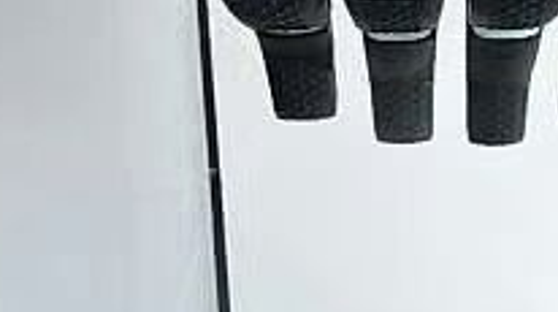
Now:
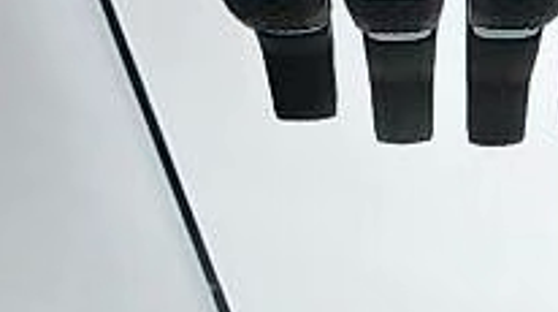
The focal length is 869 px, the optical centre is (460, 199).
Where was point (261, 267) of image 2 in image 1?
[267, 165]
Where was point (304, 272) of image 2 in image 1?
[307, 182]
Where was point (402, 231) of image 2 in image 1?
[410, 172]
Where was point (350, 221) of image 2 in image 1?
[365, 147]
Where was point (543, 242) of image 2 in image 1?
[540, 223]
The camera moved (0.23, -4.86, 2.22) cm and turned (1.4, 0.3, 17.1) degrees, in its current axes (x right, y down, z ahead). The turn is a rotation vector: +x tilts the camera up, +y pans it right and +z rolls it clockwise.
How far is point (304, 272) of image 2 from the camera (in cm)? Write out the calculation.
In image 1: (307, 182)
Lens distortion: small
Corrected for the turn = (307, 182) rotated by (-1.4, -0.3, -17.1) degrees = (307, 249)
Parallax in y = 249 - 272 = -23 px
Pixels from centre = 249 - 199 = 50 px
Depth = (focal length * move down - pixels from centre * move ahead) / parallax = (869 * (-4.86) - 50 * 2.22) / (-23) = (-4223.34 - 111) / (-23) = -4334.34 / (-23) = 188.4 cm
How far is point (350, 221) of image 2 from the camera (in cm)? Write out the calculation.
In image 1: (365, 147)
Lens distortion: small
Corrected for the turn = (365, 147) rotated by (-1.4, -0.3, -17.1) degrees = (353, 199)
Parallax in y = 199 - 221 = -22 px
Pixels from centre = 199 - 199 = 0 px
Depth = (focal length * move down - pixels from centre * move ahead) / parallax = (869 * (-4.86) - 0 * 2.22) / (-22) = (-4223.34 - 0) / (-22) = -4223.34 / (-22) = 192.0 cm
